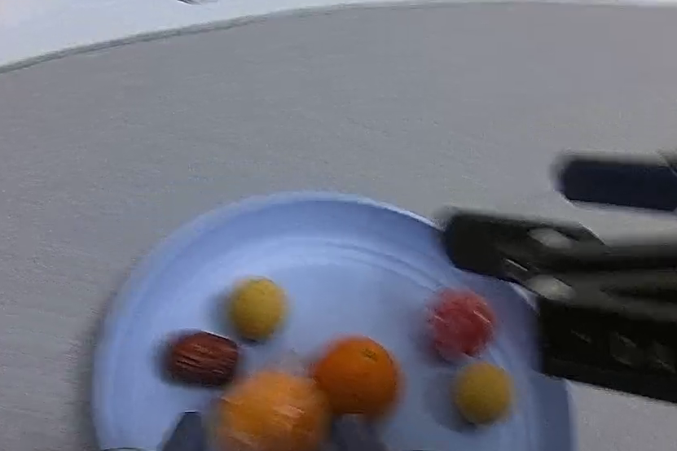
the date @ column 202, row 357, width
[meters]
approximately 0.030 m
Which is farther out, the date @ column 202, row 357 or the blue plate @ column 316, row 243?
the blue plate
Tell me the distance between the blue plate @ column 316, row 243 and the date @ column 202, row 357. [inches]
approximately 3.4 in
